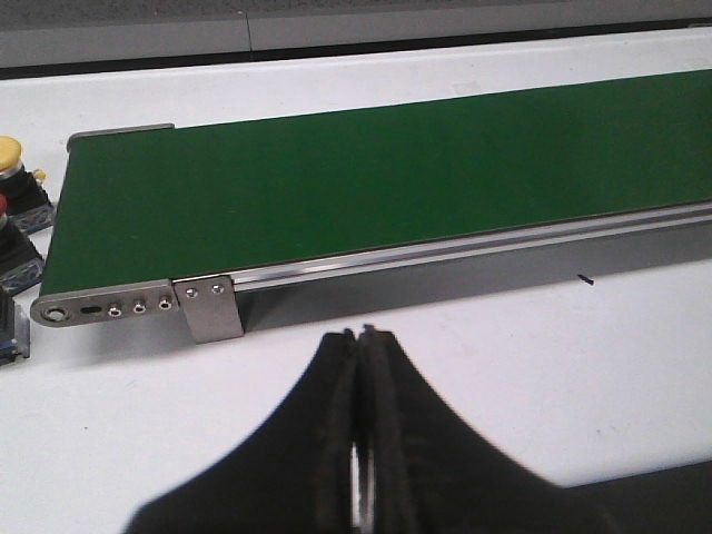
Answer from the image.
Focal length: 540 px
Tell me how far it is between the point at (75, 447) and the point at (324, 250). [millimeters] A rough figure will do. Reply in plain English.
The estimated distance from the point at (324, 250) to the point at (75, 447) is 191mm.
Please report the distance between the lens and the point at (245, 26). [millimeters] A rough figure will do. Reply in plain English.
The camera sees the point at (245, 26) at a depth of 589mm.
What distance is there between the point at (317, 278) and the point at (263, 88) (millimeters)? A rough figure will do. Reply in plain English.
The distance of the point at (317, 278) from the point at (263, 88) is about 304mm.
